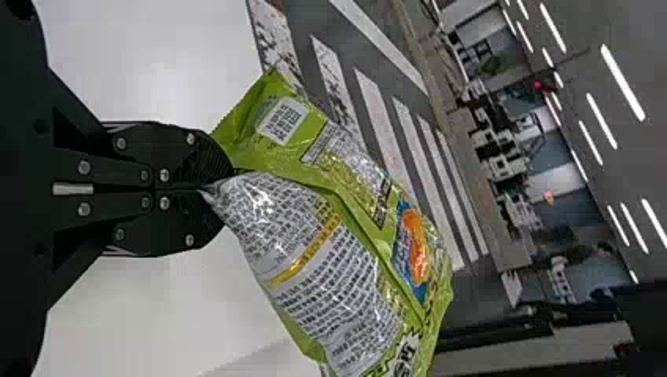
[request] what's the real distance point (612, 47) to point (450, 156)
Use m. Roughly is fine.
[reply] About 2.7 meters apart.
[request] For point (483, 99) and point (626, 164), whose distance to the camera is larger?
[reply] Point (483, 99) is further.
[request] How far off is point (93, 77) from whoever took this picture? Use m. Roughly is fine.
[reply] Around 0.4 meters.
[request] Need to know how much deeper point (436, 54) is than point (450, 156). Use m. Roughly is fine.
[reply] Point (436, 54) is farther by 1.2 meters.
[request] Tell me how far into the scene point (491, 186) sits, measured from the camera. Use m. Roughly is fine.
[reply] Approximately 9.0 meters.
